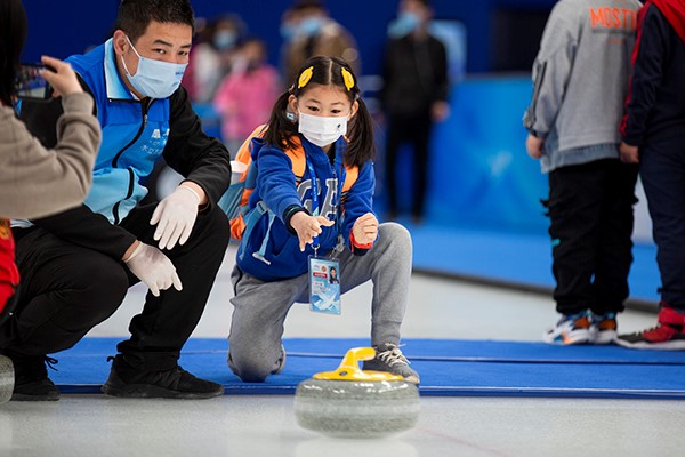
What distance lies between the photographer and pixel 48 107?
4.72m

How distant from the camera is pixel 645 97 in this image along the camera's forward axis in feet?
23.4

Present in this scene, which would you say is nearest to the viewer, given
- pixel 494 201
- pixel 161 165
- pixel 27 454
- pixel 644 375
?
pixel 27 454

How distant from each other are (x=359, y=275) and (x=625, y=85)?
2.17 m

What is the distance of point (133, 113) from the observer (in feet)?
16.9

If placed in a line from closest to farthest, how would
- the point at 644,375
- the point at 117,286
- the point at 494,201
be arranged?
the point at 117,286
the point at 644,375
the point at 494,201

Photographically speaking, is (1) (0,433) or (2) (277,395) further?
(2) (277,395)

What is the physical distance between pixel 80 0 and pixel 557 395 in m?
19.0

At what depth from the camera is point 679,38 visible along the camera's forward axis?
7185 mm

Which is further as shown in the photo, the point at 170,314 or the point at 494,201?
the point at 494,201

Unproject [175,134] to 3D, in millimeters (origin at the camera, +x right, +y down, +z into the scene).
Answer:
(-463, -261, 5403)

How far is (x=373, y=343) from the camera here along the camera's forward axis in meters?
5.53

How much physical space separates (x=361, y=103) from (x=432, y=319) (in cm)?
308

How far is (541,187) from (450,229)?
237 centimetres

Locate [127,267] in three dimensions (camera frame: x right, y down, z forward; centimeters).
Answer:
(-55, 10, 503)

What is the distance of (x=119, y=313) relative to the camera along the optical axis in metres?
8.44

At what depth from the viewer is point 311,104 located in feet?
18.1

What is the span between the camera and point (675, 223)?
7228mm

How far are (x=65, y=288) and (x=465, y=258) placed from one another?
27.0 ft

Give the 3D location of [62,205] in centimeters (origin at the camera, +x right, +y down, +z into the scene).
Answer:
(-55, -5, 387)

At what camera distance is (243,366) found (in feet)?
18.2

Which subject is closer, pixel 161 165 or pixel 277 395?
pixel 277 395

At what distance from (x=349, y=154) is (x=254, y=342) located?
2.03 feet
